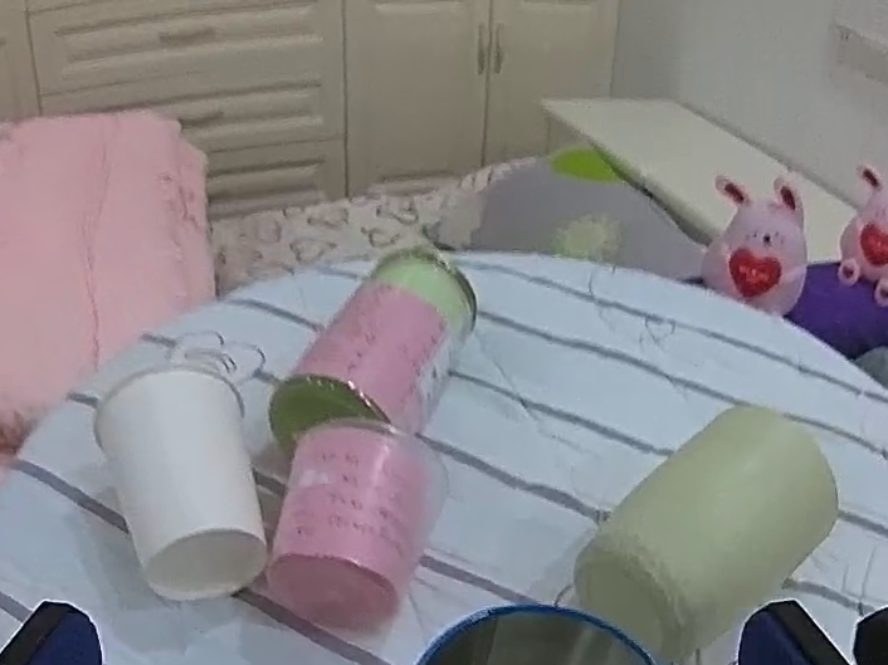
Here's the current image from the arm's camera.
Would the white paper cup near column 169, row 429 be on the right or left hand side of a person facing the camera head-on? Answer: Right.
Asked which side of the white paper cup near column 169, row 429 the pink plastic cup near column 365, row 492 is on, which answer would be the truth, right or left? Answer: Right.
